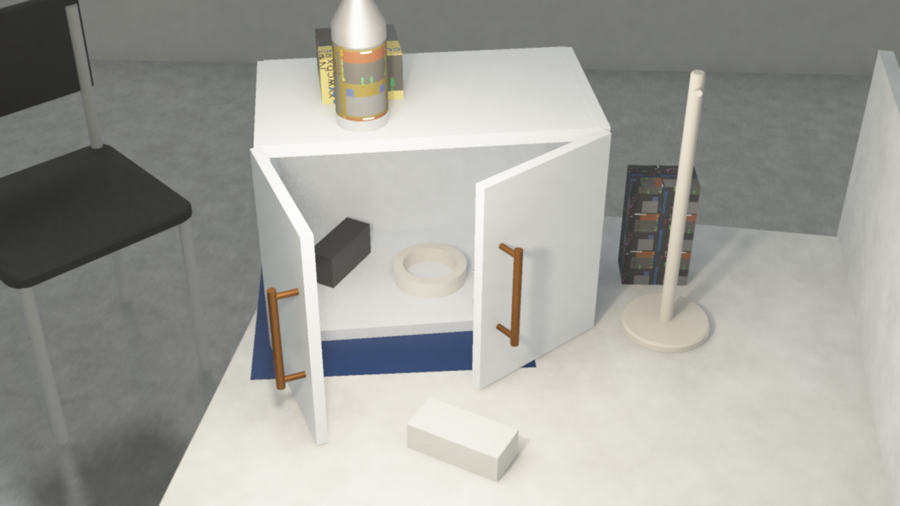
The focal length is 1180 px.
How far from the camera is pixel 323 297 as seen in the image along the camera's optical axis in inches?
64.34

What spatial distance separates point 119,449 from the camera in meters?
2.641

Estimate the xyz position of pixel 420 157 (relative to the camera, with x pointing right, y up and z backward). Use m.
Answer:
(-0.042, 0.139, -1.713)

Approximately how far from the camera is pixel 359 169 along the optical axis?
171.3 cm

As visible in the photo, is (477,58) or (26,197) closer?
(477,58)

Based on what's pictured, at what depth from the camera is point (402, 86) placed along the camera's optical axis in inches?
59.01

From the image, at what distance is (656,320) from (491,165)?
1.109ft

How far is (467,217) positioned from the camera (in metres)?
1.781

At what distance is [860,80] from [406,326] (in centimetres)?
312.5

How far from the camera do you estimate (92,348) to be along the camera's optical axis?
9.642 feet

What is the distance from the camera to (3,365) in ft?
9.452

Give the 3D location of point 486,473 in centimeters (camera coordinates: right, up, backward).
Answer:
(4.2, -25.5, -136.6)

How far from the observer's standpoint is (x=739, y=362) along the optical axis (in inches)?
60.93

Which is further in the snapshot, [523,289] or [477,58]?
[477,58]

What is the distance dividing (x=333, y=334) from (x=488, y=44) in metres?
2.814

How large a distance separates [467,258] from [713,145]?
2285 mm

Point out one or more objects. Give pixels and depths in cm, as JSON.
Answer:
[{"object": "box", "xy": [653, 224], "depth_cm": 163.4}]

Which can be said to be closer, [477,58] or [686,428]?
[686,428]
